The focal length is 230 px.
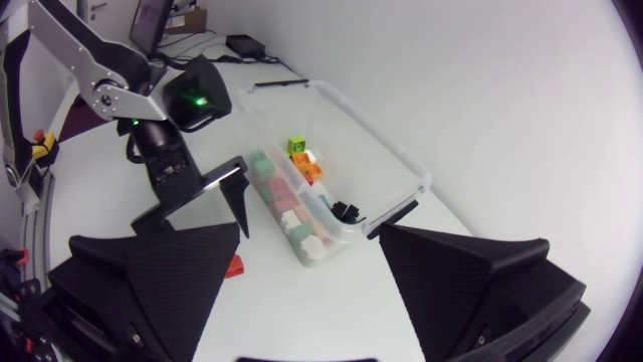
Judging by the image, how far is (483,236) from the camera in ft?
1.516

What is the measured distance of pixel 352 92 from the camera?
2.289 feet

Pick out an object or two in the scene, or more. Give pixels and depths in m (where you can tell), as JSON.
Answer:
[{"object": "red brick", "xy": [234, 265]}, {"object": "white bench", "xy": [482, 191], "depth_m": 0.447}, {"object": "clear container", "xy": [396, 160]}]

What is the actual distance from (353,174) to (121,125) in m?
0.373

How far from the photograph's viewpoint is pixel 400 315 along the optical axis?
0.307 meters

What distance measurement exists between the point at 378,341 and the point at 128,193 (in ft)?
1.685

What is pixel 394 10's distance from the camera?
18.68 inches

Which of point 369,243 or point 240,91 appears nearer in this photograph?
point 240,91

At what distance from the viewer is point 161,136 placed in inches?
7.89

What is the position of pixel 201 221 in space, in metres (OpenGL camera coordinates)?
(-0.189, -0.089, -0.350)

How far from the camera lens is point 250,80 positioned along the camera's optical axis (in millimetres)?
751

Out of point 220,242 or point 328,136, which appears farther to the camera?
point 328,136

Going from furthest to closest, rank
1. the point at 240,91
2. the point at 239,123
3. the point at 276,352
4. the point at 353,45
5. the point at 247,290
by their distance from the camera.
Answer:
the point at 353,45 > the point at 239,123 > the point at 240,91 > the point at 247,290 > the point at 276,352

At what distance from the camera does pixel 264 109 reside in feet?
1.256

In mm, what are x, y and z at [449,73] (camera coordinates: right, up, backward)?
(323, 225, -435)

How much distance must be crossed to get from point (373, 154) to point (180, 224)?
34.7 cm

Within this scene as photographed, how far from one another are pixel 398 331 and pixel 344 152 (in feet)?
1.100

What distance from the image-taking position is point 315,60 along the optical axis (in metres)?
0.777
